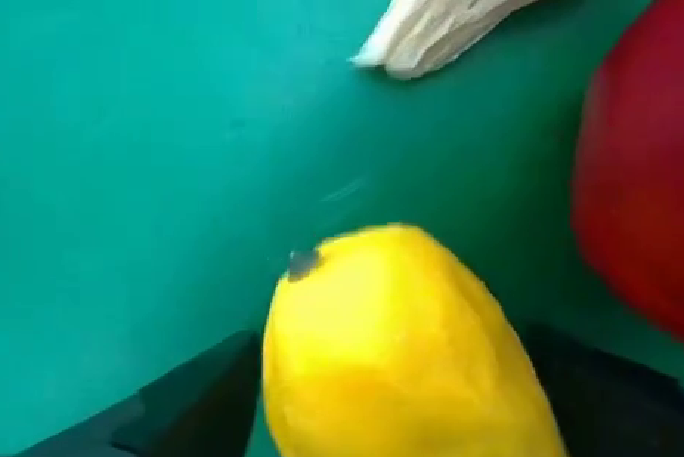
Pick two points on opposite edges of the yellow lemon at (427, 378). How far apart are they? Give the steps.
Real size ~ 5.0 cm
Endpoints: (263, 378), (535, 378)
Size in pixels = 535 - 263 = 272 px
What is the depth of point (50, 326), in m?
0.127
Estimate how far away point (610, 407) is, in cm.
7.4
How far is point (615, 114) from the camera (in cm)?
7.0
